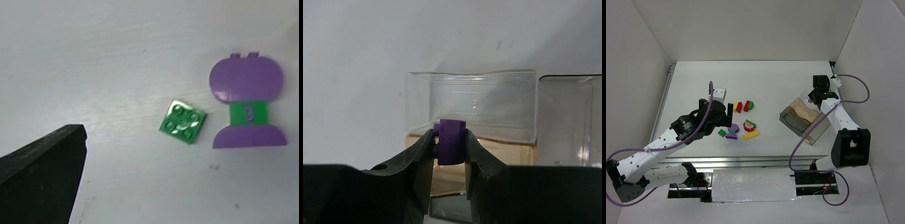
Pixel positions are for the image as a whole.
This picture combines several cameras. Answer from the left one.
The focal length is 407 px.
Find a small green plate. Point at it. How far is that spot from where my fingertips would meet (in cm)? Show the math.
Where the fingertips would meet: pixel (192, 136), depth ≈ 14.9 cm
Small green plate: pixel (183, 121), depth ≈ 35.7 cm
Forward = object depth − fingertip depth = 35.7 − 14.9 = 20.8 cm
Right of the fingertips ≈ -1.7 cm
Down from the fingertips ≈ 1.0 cm
Straight-line distance = √(forward² + right² + down²) = √(20.8² + (-1.7)² + 1.0²) = 20.9 cm
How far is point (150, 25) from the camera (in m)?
0.39
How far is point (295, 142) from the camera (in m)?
0.37
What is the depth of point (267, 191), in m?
0.37
